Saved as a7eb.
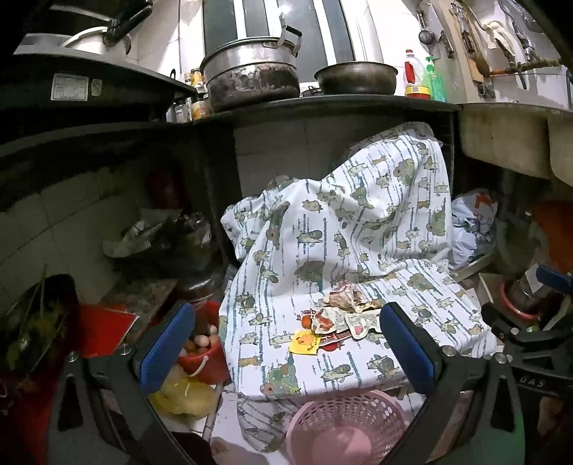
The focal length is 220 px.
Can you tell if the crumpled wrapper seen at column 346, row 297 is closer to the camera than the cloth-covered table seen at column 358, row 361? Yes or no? No
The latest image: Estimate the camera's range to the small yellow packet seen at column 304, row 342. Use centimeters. 38.0
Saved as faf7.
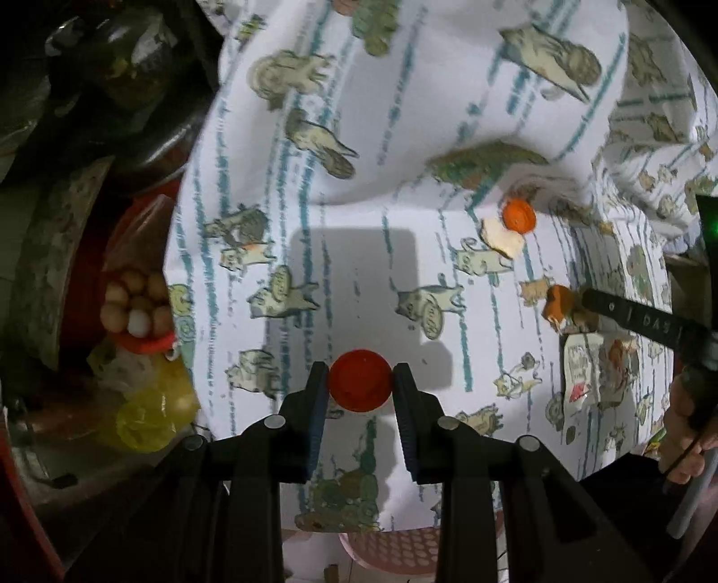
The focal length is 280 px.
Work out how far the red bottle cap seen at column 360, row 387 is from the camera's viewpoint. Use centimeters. 11.7
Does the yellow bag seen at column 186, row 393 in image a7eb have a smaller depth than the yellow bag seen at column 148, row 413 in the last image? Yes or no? No
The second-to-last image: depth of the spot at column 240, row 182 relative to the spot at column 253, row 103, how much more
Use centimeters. 44.8
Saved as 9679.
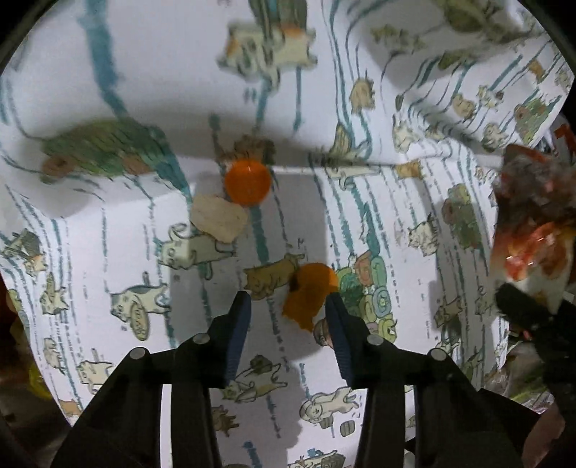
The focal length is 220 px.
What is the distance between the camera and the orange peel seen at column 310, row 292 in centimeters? 13.9
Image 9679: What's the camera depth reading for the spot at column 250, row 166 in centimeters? 14.1
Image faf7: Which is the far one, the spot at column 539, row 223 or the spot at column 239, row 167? spot at column 539, row 223
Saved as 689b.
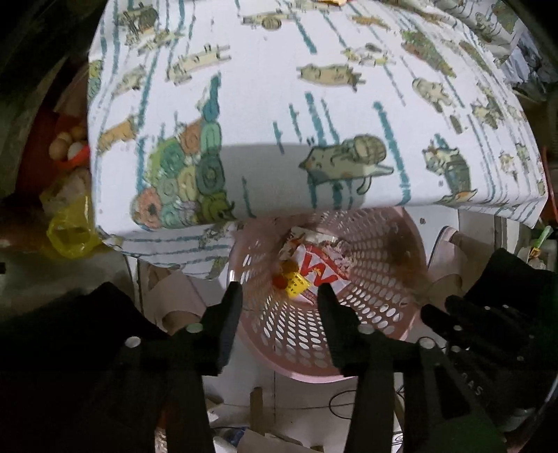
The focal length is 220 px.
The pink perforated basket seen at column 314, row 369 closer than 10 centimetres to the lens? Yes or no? No
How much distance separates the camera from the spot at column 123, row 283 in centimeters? 38.5
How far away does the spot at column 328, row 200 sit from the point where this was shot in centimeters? 10.7
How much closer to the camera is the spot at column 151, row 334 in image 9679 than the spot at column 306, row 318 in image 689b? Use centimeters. 25.0
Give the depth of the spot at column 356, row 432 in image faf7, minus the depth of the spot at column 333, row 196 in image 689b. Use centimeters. 6.5
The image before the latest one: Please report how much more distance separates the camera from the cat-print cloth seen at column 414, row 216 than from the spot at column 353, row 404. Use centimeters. 4.2
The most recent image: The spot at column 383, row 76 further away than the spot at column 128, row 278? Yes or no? No
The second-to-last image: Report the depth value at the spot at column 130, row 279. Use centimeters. 12.5
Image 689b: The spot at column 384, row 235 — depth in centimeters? 27.8
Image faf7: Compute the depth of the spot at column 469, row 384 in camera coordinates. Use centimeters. 18.0
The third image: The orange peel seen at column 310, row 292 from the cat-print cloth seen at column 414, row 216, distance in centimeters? 11.4
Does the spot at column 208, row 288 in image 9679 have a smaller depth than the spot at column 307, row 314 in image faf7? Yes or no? Yes
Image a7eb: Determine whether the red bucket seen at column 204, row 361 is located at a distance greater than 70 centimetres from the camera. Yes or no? No
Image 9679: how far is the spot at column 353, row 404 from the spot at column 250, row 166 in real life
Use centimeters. 18.7
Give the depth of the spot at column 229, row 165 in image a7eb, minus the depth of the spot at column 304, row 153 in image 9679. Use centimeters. 62.2
